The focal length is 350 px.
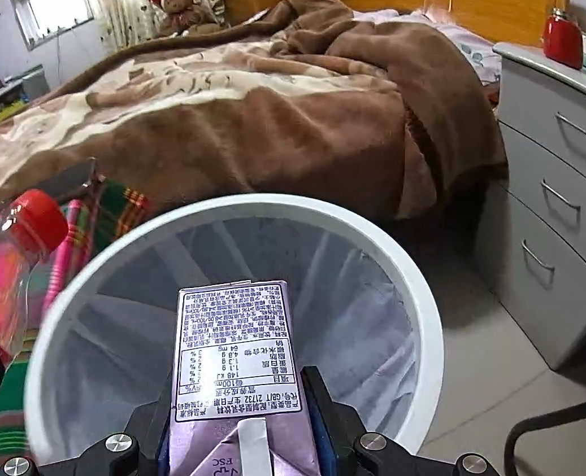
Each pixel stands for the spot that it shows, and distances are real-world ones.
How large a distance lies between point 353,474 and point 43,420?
16.7cm

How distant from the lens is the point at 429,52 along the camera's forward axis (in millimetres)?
557

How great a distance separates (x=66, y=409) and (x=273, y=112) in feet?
1.74

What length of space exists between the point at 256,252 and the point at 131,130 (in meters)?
0.42

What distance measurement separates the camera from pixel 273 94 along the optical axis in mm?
579

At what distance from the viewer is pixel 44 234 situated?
4.51 inches

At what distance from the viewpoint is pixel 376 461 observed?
65 millimetres

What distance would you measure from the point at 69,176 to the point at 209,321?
0.36m

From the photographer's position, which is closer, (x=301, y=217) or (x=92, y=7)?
(x=301, y=217)

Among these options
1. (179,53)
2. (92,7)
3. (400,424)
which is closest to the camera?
(400,424)

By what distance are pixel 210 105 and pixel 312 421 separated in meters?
0.59

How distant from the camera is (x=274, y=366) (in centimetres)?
8.5

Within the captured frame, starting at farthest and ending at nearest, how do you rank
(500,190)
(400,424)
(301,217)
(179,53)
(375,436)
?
(179,53), (500,190), (301,217), (400,424), (375,436)

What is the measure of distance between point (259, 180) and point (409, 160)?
267 mm

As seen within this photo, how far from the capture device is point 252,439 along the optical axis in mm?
69

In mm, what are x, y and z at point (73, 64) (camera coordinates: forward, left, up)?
(1950, 1509, 1359)

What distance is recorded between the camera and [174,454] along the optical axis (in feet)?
0.21

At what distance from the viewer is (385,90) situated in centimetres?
60.3

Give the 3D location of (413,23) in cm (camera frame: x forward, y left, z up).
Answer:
(61.2, -27.3, 46.4)

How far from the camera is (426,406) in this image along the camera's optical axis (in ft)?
0.41

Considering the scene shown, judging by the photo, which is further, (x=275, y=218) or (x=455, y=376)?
(x=455, y=376)

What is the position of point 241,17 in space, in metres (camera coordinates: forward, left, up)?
(1.876, 0.258, 1.412)
